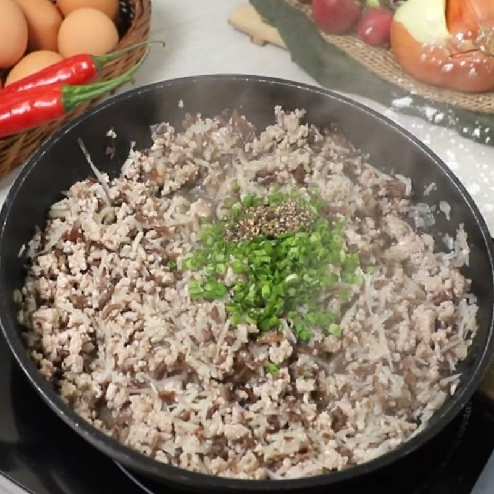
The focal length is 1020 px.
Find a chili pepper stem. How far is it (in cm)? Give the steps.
Location: (96, 87)
Edges: (62, 102), (149, 52)
Size in pixels = √((149 - 62)² + (102 - 52)²) = 100 px
Real size ≈ 6.7 cm
Distance = focal length · real size / size in pixels = 1020 · 6.7 / 100 = 68.3 cm
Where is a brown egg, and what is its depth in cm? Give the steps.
Location: (87, 33)
Edges: (58, 36), (116, 29)
Size in pixels = √((116 - 58)² + (36 - 29)²) = 58 px
Real size ≈ 4.2 cm
Distance = focal length · real size / size in pixels = 1020 · 4.2 / 58 = 73.9 cm
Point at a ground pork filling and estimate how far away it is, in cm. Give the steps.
Location: (215, 360)
Edges: (26, 277), (468, 342)
Size in pixels = √((468 - 26)² + (342 - 277)²) = 447 px
Real size ≈ 26.4 cm
Distance = focal length · real size / size in pixels = 1020 · 26.4 / 447 = 60.2 cm
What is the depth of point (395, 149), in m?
0.665
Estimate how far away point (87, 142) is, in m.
0.662
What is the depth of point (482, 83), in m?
0.743
